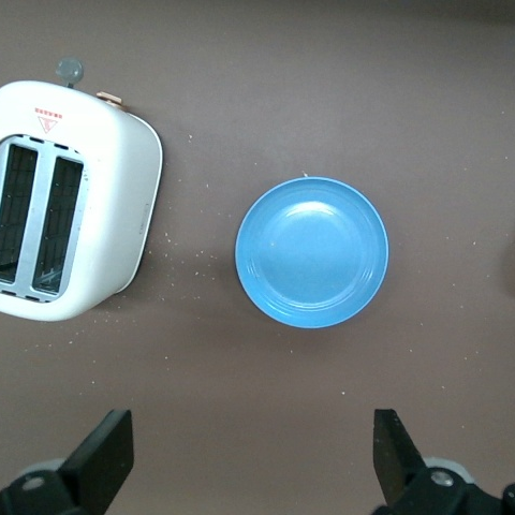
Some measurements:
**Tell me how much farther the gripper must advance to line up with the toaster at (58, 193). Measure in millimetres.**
234 mm.

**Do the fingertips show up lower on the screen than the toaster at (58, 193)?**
Yes.

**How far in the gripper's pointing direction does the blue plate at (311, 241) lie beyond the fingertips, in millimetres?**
394 mm.

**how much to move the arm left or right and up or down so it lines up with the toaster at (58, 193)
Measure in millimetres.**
Left by 199 mm / up by 106 mm.

